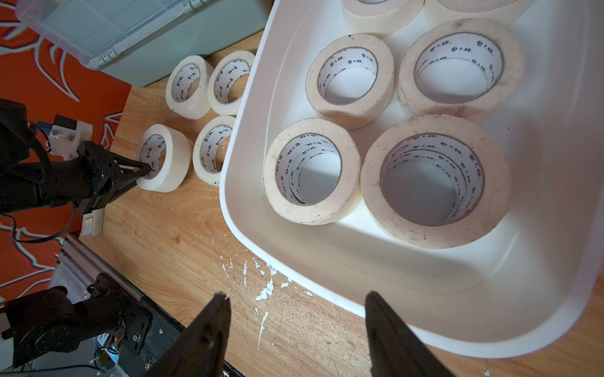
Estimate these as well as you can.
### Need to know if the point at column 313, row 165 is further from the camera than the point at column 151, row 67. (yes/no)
no

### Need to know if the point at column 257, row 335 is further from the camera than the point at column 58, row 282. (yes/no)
no

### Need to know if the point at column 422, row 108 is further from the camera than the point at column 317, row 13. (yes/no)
no

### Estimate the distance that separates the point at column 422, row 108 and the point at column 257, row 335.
14.0 inches

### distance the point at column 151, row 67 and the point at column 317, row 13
15.5 inches

